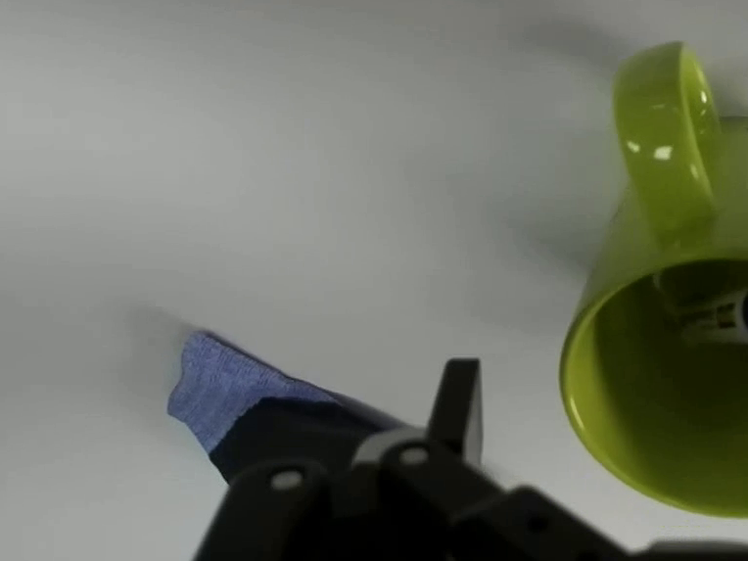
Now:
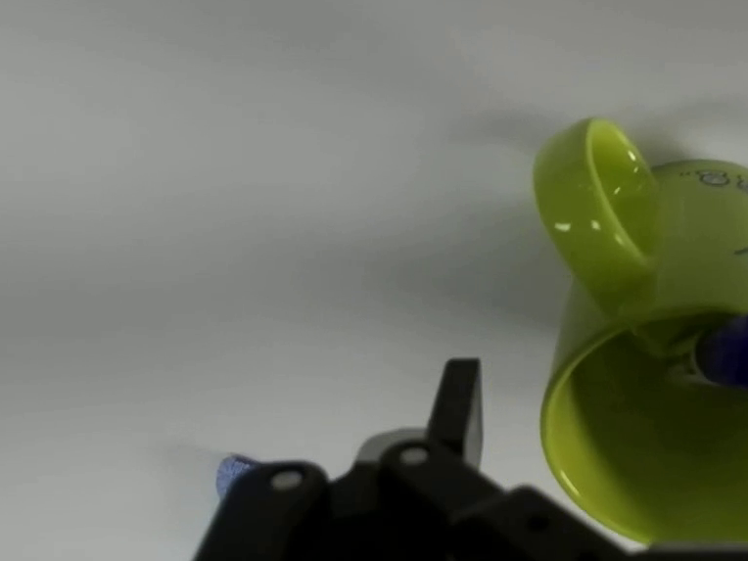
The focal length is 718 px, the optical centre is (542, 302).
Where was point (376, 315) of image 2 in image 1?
[393, 220]
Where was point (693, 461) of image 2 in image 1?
[698, 423]
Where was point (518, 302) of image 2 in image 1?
[543, 234]
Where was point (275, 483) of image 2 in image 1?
on the gripper
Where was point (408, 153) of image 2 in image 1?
[466, 53]
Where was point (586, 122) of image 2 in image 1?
[677, 45]
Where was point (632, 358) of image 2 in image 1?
[650, 312]
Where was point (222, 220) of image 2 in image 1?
[253, 87]
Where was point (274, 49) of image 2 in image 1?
out of view
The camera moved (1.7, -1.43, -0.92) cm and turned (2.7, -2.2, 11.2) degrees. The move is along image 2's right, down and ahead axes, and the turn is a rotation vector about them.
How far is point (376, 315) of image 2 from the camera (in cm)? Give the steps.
Same point in image 1: (393, 220)
Lens distortion: small
Corrected for the turn = (393, 220) rotated by (-2.7, 2.2, -11.2) degrees = (412, 282)
Shift in x = 412 − 376 = 36 px
Pixels from centre = 412 − 542 = -130 px
Depth = (focal length × move right − pixels from centre × move ahead) ÷ shift = (718 × 1.7 − (-130) × (-0.92)) ÷ 36 = (1220.6 − 119.6) ÷ 36 = 1101 ÷ 36 = 30.6 cm
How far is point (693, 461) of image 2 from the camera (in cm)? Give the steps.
Same point in image 1: (698, 423)
Lens distortion: small
Corrected for the turn = (698, 423) rotated by (-2.7, 2.2, -11.2) degrees = (753, 423)
Shift in x = 753 − 693 = 60 px
Pixels from centre = 753 − 542 = 211 px
Depth = (focal length × move right − pixels from centre × move ahead) ÷ shift = (718 × 1.7 − 211 × (-0.92)) ÷ 60 = (1220.6 − (-194.12)) ÷ 60 = 1414.72 ÷ 60 = 23.6 cm
